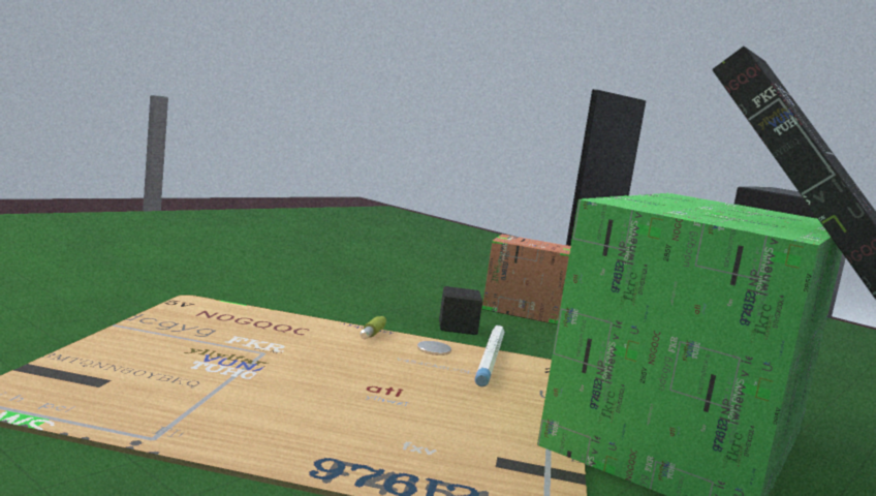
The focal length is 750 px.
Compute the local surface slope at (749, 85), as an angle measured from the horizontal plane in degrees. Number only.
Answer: 90
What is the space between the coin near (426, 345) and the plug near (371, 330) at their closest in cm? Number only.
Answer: 2.6
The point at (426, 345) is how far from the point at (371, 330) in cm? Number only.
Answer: 3.4
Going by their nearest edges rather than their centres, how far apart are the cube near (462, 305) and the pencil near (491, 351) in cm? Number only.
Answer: 0.9
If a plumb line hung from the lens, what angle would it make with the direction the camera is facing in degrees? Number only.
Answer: 80
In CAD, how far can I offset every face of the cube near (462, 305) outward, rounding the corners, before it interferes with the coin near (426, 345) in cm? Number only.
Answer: 3.6
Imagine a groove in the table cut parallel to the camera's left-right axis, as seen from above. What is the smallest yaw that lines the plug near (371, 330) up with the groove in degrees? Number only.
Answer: 76
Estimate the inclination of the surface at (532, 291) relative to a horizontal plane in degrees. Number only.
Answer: 90
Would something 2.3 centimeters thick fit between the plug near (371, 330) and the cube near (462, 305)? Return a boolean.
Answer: true
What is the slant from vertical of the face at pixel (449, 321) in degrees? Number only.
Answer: 0
